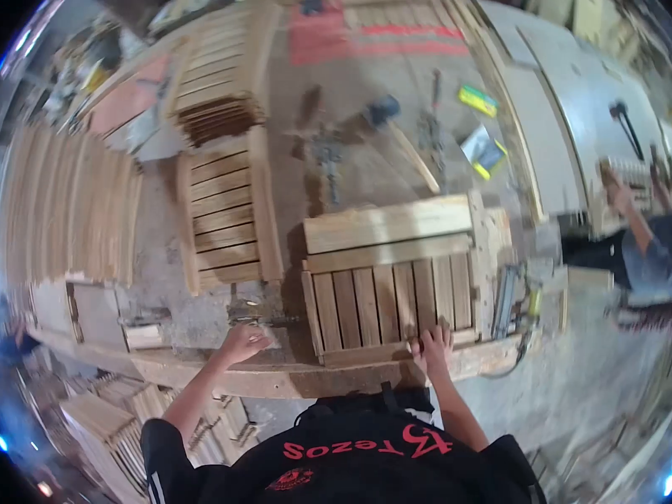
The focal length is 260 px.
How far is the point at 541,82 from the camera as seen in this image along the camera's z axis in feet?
1.75

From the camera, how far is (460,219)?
0.60 meters

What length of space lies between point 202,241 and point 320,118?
480 millimetres

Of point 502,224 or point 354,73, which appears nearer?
point 502,224

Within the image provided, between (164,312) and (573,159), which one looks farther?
(164,312)

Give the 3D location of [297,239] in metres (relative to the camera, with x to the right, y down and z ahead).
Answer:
(-0.102, -0.034, 0.683)

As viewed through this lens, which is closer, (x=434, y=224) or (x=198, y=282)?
(x=434, y=224)

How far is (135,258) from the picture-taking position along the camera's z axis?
30.02 inches

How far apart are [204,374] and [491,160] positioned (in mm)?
897

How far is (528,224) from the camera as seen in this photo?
617 millimetres

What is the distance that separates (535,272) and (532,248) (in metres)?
0.14

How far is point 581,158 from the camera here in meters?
0.51

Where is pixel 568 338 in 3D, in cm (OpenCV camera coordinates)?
(172.6, 64.8, 125.7)

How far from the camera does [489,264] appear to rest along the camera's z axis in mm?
599

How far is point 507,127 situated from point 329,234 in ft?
2.15

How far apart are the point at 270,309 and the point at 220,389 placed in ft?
1.13

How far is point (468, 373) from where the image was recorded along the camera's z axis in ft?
1.99

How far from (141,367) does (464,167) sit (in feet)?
4.27

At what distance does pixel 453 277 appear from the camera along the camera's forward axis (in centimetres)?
63.1

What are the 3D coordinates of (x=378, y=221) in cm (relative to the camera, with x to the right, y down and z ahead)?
(10.6, -7.7, 63.4)

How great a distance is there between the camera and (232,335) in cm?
50.7
